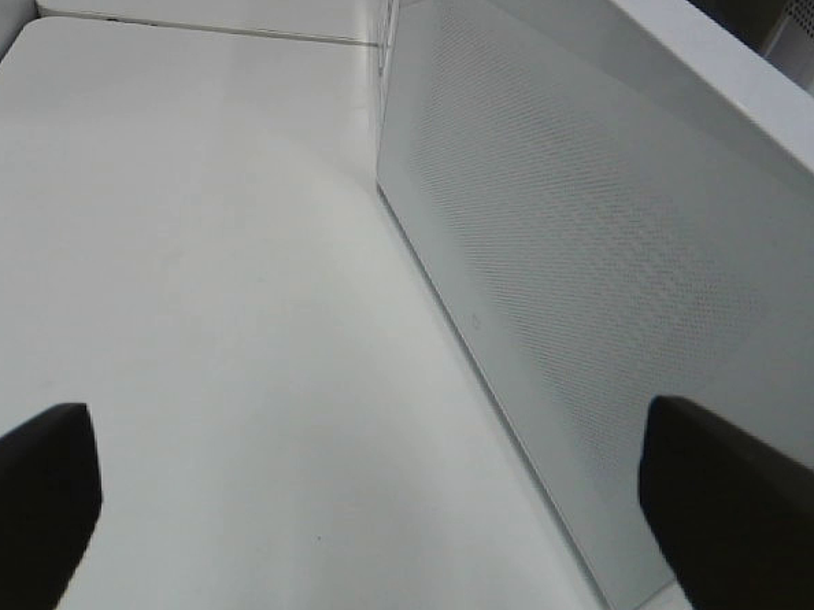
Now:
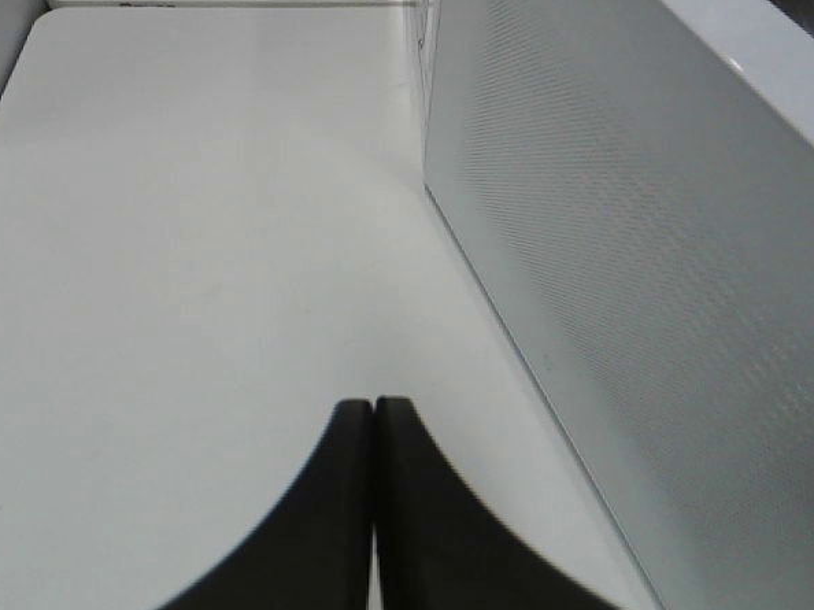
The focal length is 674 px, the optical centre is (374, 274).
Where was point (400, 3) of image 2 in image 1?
[365, 43]
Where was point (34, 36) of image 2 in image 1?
[23, 38]
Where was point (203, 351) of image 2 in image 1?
[158, 305]
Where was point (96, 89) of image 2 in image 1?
[78, 85]
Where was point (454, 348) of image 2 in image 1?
[393, 318]
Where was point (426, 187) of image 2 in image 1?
[378, 185]
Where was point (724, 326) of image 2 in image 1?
[611, 230]
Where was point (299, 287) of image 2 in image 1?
[254, 259]
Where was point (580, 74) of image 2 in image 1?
[506, 42]
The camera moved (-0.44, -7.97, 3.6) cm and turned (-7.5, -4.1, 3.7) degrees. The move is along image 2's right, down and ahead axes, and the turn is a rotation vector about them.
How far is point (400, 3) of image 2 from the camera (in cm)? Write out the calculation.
Same point in image 1: (365, 43)
Lens distortion: small
With the camera's turn undone = (365, 43) rotated by (7.5, 4.1, -3.7) degrees = (395, -62)
Shift in y = -62 - 3 = -65 px
Pixels from centre = -62 - 274 = -336 px
Depth = (focal length * move down - pixels from centre * move ahead) / shift = (674 * (-7.97) - (-336) * 3.6) / (-65) = (-5371.78 - (-1209.6)) / (-65) = -4162.18 / (-65) = 64.0 cm
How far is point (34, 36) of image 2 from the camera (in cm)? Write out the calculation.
Same point in image 1: (23, 38)
Lens distortion: small
With the camera's turn undone = (23, 38) rotated by (7.5, 4.1, -3.7) degrees = (48, -33)
Shift in y = -33 - 36 = -69 px
Pixels from centre = -33 - 274 = -307 px
Depth = (focal length * move down - pixels from centre * move ahead) / shift = (674 * (-7.97) - (-307) * 3.6) / (-69) = (-5371.78 - (-1105.2)) / (-69) = -4266.58 / (-69) = 61.8 cm
